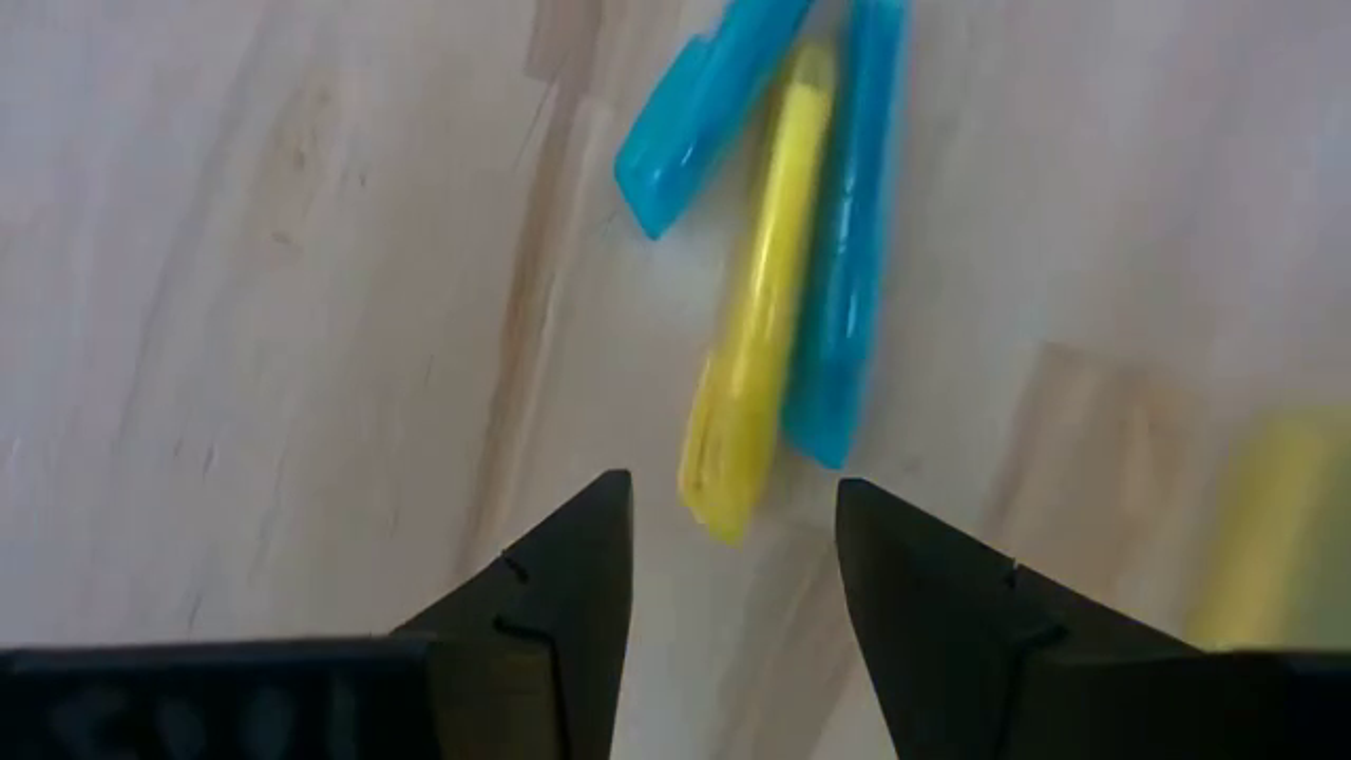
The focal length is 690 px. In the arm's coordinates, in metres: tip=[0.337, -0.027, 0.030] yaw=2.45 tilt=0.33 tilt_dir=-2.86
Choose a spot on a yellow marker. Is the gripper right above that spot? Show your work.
Yellow marker: pixel (739, 400)
Where the gripper would land: (717, 481)
Offset right in the picture ≈ 0.004 m
Offset up in the picture ≈ 0.015 m
Picture right, in the arm's axes = (cos(yaw), sin(yaw)) = (cos(2.45), sin(2.45)) = (-0.770, 0.638)
Picture up, in the arm's axes = (-sin(yaw), cos(yaw)) = (-0.638, -0.770)
Move = offset right × picture right + offset up × picture up = 0.004 × (-0.770, 0.638) + 0.015 × (-0.638, -0.770) = (-0.013, -0.009) m
New position = tip + move = (0.337, -0.027) + (-0.013, -0.009) = (0.324, -0.036) m
Length of the move = √((-0.013)² + (-0.009)²) = 0.016 m
Lined up (within 0.02 m)? 0.016 < 0.02, so yes
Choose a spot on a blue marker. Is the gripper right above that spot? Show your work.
Blue marker: pixel (832, 351)
Where the gripper would land: (717, 481)
Offset right in the picture ≈ 0.021 m
Offset up in the picture ≈ 0.024 m
Picture right, in the arm's axes = (cos(yaw), sin(yaw)) = (cos(2.45), sin(2.45)) = (-0.770, 0.638)
Picture up, in the arm's axes = (-sin(yaw), cos(yaw)) = (-0.638, -0.770)
Move = offset right × picture right + offset up × picture up = 0.021 × (-0.770, 0.638) + 0.024 × (-0.638, -0.770) = (-0.031, -0.005) m
New position = tip + move = (0.337, -0.027) + (-0.031, -0.005) = (0.306, -0.032) m
Length of the move = √((-0.031)² + (-0.005)²) = 0.031 m
Lined up (within 0.02 m)? 0.031 ≥ 0.02, so no
